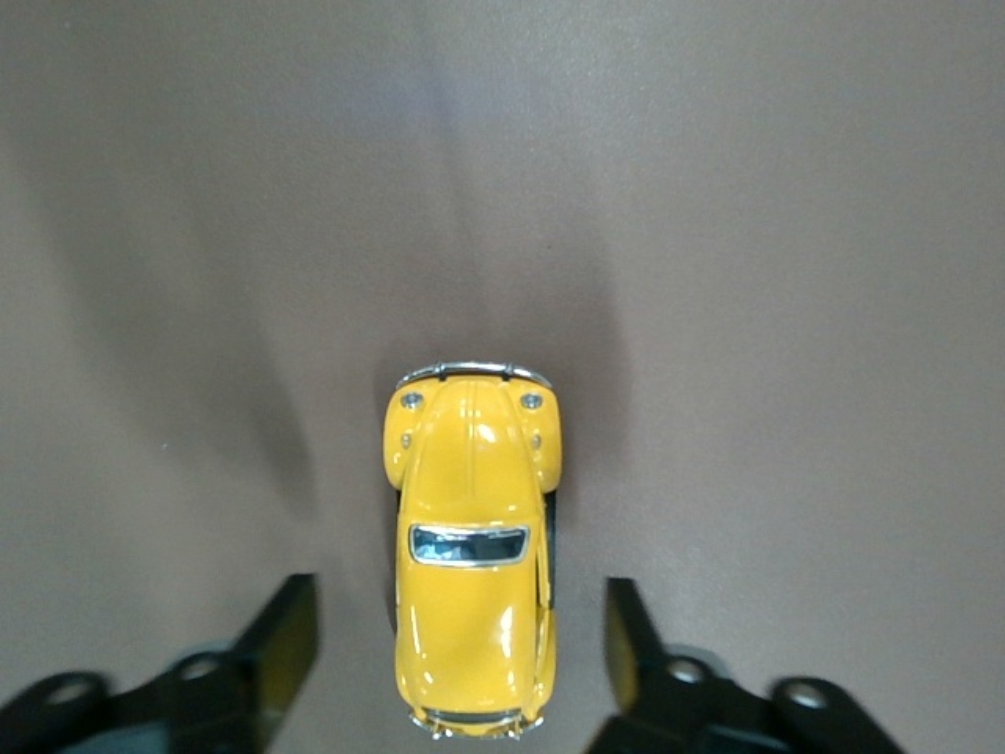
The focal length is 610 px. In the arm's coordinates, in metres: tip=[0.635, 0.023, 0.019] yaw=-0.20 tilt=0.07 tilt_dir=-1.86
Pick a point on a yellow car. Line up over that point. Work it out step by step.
Yellow car: at (468, 550)
Where the gripper would land: (466, 600)
Offset right in the image ≈ 0.003 m
Offset up in the image ≈ 0.022 m
Image right, in the arm's axes = (cos(yaw), sin(yaw)) = (cos(-0.20), sin(-0.20)) = (0.980, -0.199)
Image up, in the arm's axes = (-sin(yaw), cos(yaw)) = (0.199, 0.980)
Move = offset right × image right + offset up × image up = 0.003 × (0.980, -0.199) + 0.022 × (0.199, 0.980) = (0.007, 0.021) m
Target = tip + move = (0.635, 0.023) + (0.007, 0.021) = (0.642, 0.044) m
Length of the move = √(0.007² + 0.021²) = 0.022 m
Lined up already (within 0.02 m)? 0.022 ≥ 0.02, so no
